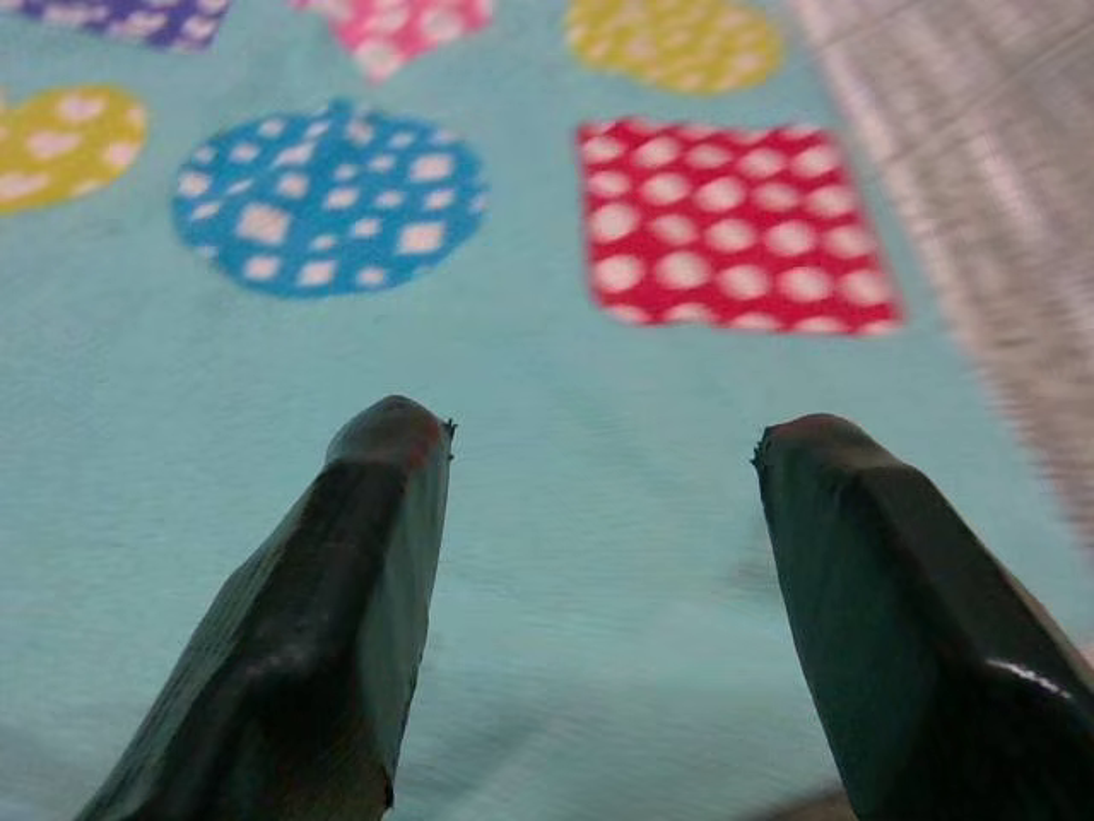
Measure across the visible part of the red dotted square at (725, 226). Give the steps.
Actual span ≈ 13.7 cm
Endpoints: (586, 222), (873, 231)
Span in the image = √((873 - 586)² + (231 - 222)²) = 287 px
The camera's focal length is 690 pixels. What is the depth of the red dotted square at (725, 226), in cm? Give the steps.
Distance from the camera = focal length × actual span / span in the image = 690 × 13.7 / 287 = 32.9 cm
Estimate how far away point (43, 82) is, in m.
0.326
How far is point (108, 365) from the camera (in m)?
0.233
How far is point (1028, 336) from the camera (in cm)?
29.8
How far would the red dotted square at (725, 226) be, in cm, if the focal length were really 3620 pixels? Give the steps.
Distance from the camera = focal length × actual span / span in the image = 3620 × 13.7 / 287 = 172.8 cm
